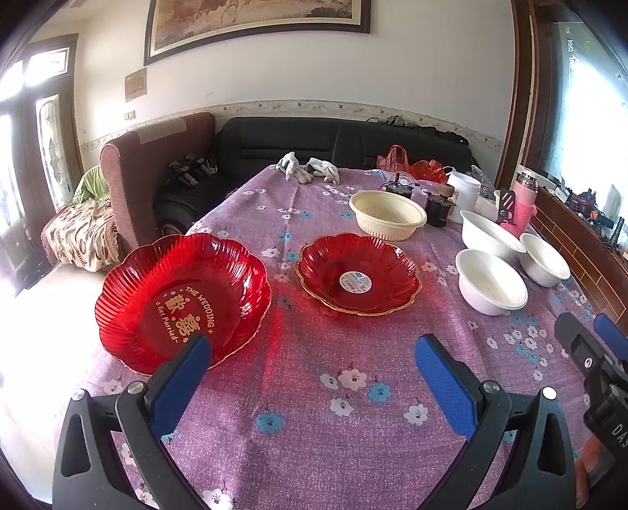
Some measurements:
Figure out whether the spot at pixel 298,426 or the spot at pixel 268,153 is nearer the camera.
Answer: spot at pixel 298,426
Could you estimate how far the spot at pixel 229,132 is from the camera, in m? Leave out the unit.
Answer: 1.43
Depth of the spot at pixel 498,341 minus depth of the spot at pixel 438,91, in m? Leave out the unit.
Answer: -1.01
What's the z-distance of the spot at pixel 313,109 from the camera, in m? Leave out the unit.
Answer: 1.50
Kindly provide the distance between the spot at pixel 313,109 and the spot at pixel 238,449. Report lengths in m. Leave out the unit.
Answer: 1.86
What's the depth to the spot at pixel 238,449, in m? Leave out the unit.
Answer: 0.15
